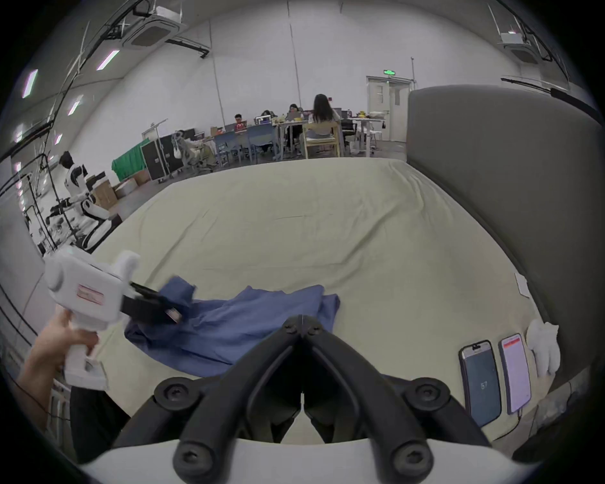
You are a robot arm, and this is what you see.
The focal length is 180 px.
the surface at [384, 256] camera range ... 0.4 m
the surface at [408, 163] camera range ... 1.1 m
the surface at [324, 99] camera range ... 2.1 m
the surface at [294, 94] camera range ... 4.4 m
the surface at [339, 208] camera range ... 0.6 m
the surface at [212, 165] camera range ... 4.0 m
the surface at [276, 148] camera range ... 3.3 m
